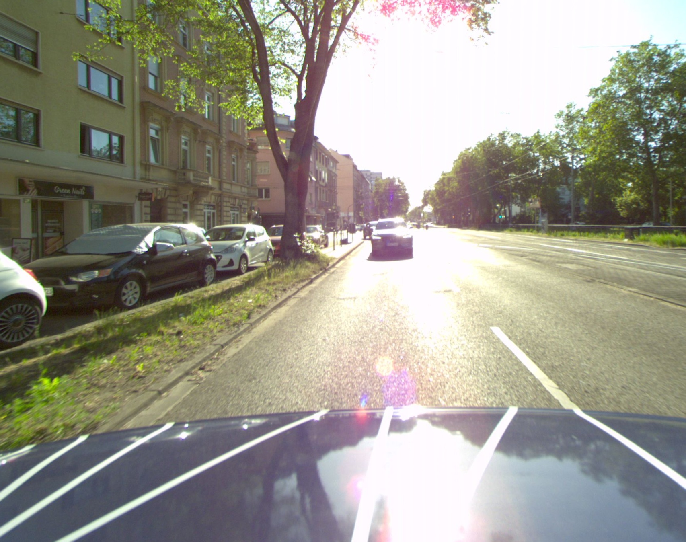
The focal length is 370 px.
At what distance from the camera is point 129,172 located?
1825 centimetres

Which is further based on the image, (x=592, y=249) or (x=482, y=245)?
(x=482, y=245)

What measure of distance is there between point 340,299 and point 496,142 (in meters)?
65.9

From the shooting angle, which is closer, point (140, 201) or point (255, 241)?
point (255, 241)

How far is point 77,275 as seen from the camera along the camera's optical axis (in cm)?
636

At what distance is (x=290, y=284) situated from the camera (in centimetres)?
918

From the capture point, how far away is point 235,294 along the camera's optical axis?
8.53 meters

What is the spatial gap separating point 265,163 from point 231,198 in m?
18.2

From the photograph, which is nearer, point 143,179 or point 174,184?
point 143,179

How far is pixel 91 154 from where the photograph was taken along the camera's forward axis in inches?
651

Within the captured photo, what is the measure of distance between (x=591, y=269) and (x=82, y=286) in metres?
11.5

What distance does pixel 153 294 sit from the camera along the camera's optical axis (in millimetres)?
7626

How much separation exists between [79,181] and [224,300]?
1108 centimetres

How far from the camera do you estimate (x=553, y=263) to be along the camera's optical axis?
10.8 meters

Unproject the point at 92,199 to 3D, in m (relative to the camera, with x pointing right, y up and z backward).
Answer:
(-10.14, 3.06, -16.30)

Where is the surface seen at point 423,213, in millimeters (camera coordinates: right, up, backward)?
(14618, 10403, -63510)

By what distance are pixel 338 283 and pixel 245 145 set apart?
77.5ft

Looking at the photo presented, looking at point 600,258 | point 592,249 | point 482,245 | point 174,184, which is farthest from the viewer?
point 174,184

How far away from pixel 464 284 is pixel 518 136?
70931mm

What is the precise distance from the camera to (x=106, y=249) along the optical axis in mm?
7275

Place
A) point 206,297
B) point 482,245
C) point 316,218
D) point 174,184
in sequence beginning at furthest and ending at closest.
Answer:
1. point 316,218
2. point 174,184
3. point 482,245
4. point 206,297

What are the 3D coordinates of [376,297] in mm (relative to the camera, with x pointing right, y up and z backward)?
(775, -553, -8112)

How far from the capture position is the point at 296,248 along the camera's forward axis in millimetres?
11715
